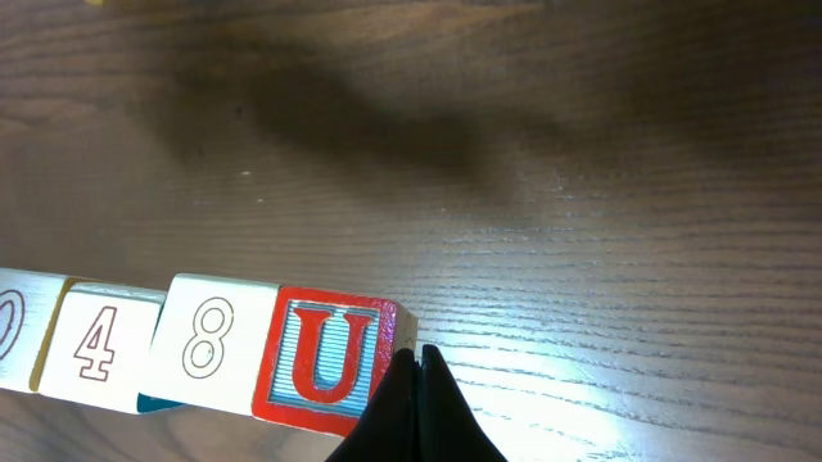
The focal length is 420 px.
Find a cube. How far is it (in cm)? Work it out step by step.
Location: (109, 313)
Edges: (105, 407), (126, 286)
Size in pixels = √((126 - 105)² + (407 - 286)²) = 123 px
True size ≈ 3.4 cm
Depth = focal length · true size / size in pixels = 420 · 3.4 / 123 = 11.6 cm
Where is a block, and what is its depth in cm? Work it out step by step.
Location: (338, 334)
Edges: (321, 431), (351, 296)
Size in pixels = √((351 - 321)² + (431 - 296)²) = 138 px
True size ≈ 3.0 cm
Depth = focal length · true size / size in pixels = 420 · 3.0 / 138 = 9.1 cm
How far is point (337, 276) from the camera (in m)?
0.214
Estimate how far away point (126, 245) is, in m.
0.281
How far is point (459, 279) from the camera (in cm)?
18.8
